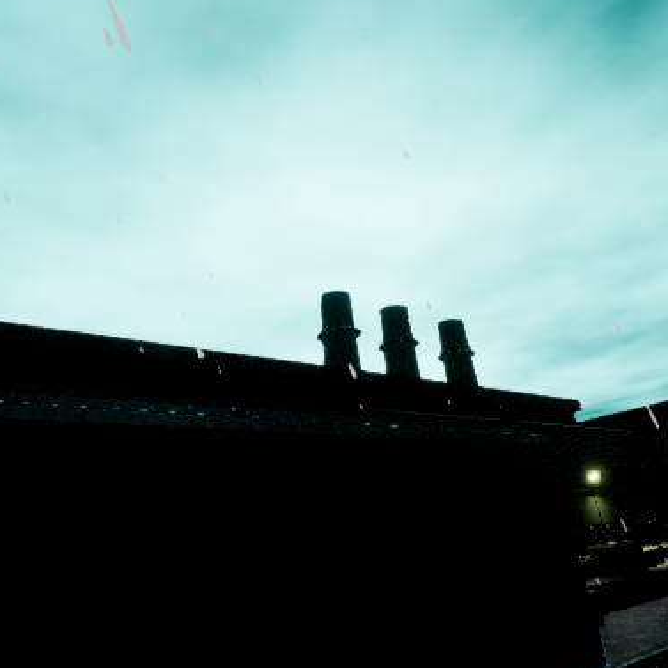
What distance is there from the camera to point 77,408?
436 cm

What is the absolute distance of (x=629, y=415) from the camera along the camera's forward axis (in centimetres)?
4913

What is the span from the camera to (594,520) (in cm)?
2467

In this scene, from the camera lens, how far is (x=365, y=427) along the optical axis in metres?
6.14
